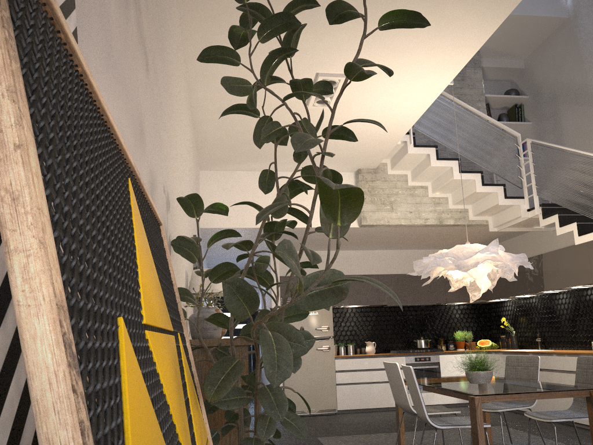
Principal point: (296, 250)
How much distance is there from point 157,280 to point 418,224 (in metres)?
6.41

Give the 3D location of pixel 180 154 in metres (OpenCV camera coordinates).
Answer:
(-0.84, -0.69, 3.72)

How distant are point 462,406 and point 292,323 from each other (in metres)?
3.13

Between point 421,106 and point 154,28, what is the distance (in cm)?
373

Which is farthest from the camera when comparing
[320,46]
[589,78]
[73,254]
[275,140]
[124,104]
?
[589,78]

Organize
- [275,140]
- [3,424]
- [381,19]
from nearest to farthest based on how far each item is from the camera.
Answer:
[3,424]
[381,19]
[275,140]

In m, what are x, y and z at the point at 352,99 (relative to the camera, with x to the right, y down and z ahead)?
(0.58, -1.54, 5.23)

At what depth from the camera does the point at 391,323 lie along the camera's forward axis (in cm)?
909

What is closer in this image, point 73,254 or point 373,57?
point 73,254

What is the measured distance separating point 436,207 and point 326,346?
2746 millimetres

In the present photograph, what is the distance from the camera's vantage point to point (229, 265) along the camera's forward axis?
275 centimetres

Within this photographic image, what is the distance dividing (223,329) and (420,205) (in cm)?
419

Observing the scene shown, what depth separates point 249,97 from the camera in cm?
229

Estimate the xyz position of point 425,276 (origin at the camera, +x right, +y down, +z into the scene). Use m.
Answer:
(1.31, 0.26, 5.19)

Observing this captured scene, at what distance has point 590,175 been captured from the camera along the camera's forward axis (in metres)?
5.46

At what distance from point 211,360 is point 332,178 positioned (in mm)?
1048

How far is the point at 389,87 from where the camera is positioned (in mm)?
5008

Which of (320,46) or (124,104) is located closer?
(124,104)

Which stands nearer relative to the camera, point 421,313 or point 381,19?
point 381,19

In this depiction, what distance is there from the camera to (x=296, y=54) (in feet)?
14.3

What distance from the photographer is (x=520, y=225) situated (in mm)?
7346

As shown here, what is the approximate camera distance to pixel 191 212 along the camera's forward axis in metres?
2.87

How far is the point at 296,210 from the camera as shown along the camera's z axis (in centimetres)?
233
